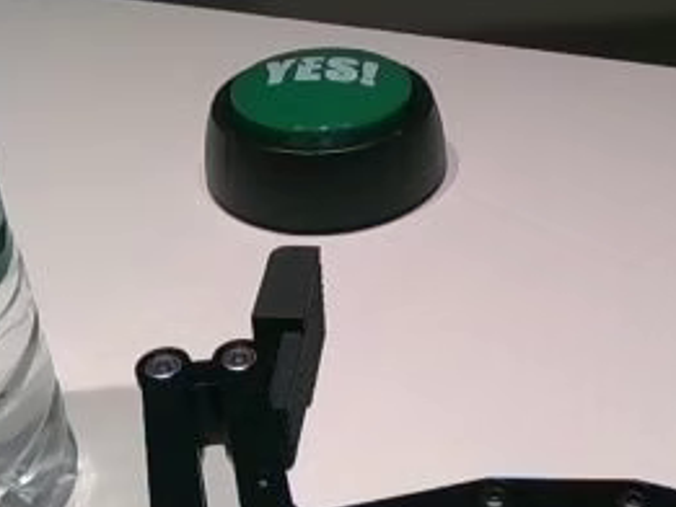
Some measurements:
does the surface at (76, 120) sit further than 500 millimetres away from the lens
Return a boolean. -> false
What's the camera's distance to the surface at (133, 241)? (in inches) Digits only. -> 14.0
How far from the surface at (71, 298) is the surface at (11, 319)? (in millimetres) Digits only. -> 110
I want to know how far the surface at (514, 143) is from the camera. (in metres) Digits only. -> 0.391
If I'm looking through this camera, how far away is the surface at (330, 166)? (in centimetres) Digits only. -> 33.8
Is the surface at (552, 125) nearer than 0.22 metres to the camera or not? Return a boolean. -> false
